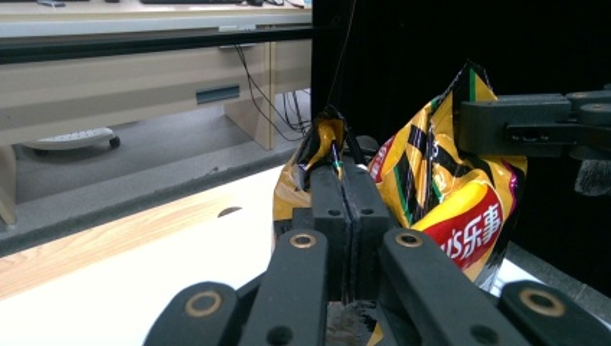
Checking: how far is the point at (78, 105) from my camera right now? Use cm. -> I'd estimate 116.7 centimeters.
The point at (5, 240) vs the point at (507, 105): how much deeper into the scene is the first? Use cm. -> 101.6 centimeters more distance.
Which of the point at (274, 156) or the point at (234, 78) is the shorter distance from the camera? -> Should be the point at (234, 78).
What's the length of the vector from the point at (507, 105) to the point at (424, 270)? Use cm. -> Around 10.4 centimeters, point to point.
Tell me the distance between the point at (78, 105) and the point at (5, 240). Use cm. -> Around 56.0 centimeters.
